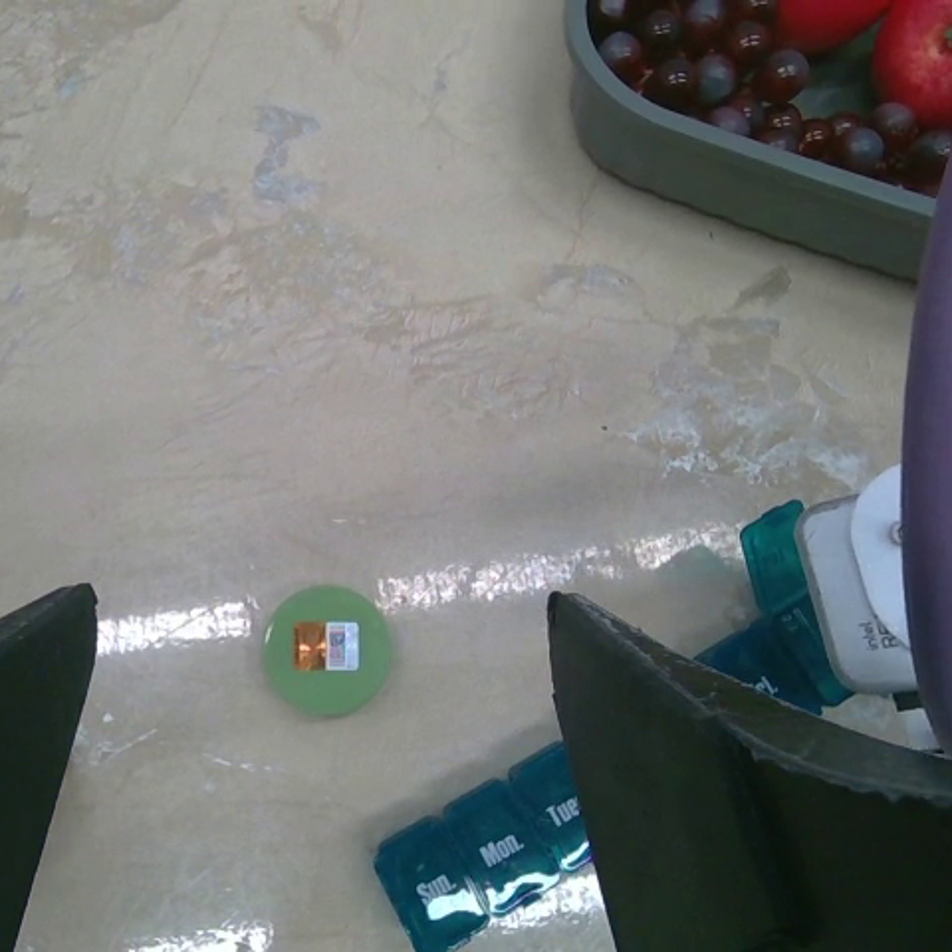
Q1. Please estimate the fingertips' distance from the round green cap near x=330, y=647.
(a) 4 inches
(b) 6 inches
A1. b

